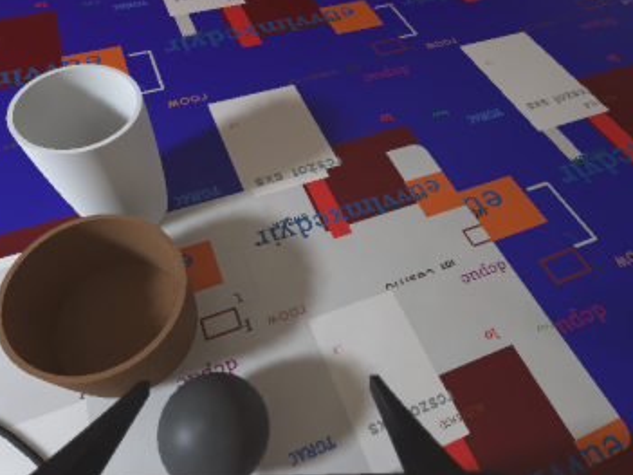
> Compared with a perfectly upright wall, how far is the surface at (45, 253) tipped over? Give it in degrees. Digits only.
2
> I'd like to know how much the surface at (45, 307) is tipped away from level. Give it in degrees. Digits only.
87
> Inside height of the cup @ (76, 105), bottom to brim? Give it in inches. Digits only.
5
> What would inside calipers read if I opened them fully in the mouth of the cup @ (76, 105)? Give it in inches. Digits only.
3
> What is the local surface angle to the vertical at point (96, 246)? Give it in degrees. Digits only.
2
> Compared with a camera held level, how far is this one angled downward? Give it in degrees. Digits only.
58
